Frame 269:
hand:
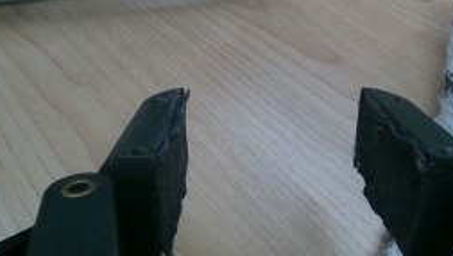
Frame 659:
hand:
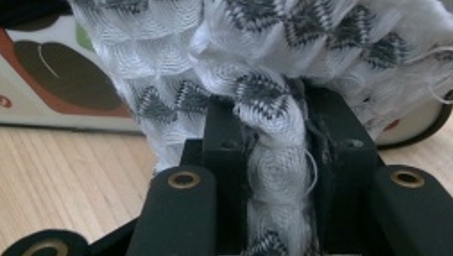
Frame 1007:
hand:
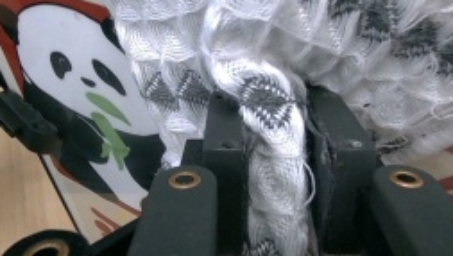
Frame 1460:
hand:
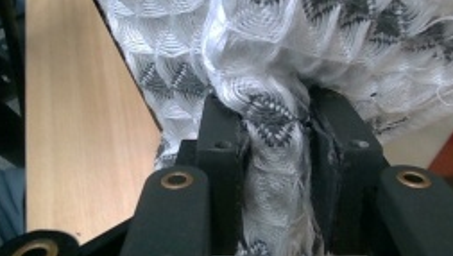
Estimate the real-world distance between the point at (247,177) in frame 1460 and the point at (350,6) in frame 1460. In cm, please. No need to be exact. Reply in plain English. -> Straight-line distance, the point at (247,177) in frame 1460 to the point at (350,6) in frame 1460: 4 cm.
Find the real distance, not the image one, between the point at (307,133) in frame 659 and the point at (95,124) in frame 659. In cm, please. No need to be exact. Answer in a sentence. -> Going straight from the point at (307,133) in frame 659 to the point at (95,124) in frame 659 covers 13 cm.
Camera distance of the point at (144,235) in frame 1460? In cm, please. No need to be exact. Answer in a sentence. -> The range from the camera to the point at (144,235) in frame 1460 is 6 cm.
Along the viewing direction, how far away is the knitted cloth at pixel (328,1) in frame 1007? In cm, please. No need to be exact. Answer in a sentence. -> The camera's distance to the knitted cloth at pixel (328,1) in frame 1007 comes out to 8 cm.
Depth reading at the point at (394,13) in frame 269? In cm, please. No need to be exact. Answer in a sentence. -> The range from the camera to the point at (394,13) in frame 269 is 19 cm.
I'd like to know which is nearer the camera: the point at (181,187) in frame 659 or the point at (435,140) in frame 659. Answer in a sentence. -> In the depth comparison of the point at (181,187) in frame 659 and the point at (435,140) in frame 659, the closer one is the point at (181,187) in frame 659.
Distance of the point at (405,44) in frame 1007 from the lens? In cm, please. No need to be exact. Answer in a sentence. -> The estimated depth of the point at (405,44) in frame 1007 from the camera is 8 cm.
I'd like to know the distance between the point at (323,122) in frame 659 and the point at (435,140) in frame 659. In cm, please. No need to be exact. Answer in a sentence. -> The 3D distance between the point at (323,122) in frame 659 and the point at (435,140) in frame 659 comes to 8 cm.
